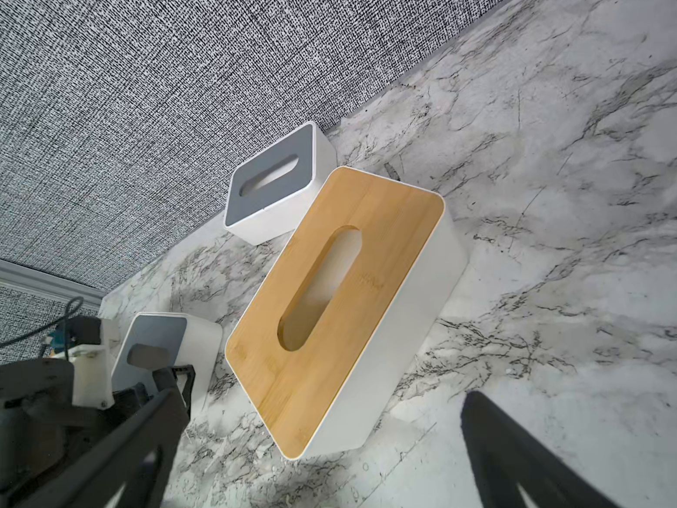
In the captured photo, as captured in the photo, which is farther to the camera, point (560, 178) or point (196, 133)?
point (196, 133)

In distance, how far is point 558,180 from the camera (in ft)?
0.91

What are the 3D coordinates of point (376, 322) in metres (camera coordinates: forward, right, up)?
(0.216, 0.027, -0.046)

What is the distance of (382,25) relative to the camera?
42.3cm

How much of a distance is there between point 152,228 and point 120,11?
40.5cm

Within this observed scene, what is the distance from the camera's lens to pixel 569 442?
212mm

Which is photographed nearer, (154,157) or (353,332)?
(353,332)

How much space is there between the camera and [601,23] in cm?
31.4

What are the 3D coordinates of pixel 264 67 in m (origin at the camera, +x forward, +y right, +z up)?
(0.437, -0.116, 0.269)

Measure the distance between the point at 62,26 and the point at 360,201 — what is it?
44.8 centimetres

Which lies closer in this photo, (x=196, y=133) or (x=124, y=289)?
(x=196, y=133)

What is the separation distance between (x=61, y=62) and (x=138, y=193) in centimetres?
23.4

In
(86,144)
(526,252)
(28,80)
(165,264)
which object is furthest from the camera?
(165,264)

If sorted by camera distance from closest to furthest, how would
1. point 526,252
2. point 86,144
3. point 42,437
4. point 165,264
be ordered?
point 42,437 < point 526,252 < point 86,144 < point 165,264

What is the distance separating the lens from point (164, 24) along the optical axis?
14.61 inches

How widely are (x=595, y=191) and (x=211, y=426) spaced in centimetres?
49.0

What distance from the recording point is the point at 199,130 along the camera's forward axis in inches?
19.35

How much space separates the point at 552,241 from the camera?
26.3 cm

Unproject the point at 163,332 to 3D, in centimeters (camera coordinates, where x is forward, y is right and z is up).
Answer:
(43.0, -26.6, -11.1)

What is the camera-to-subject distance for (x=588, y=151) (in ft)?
0.90

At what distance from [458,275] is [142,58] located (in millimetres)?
496

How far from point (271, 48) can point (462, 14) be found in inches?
11.18

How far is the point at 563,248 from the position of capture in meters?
0.26
